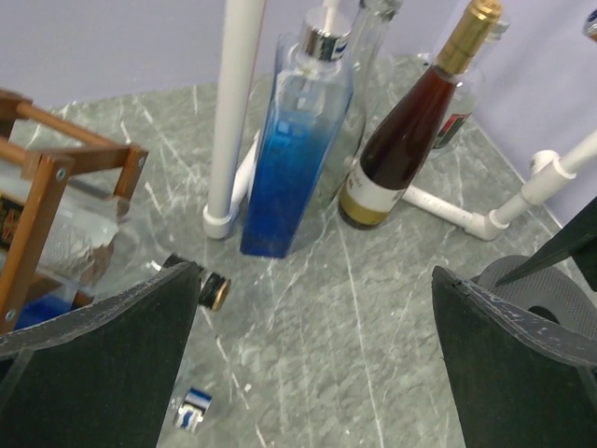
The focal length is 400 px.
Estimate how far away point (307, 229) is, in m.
0.554
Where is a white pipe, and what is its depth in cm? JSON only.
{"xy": [242, 32], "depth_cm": 26.6}
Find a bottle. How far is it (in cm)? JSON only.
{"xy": [396, 149], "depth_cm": 45.2}
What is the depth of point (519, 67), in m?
0.734
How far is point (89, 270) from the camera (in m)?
0.296
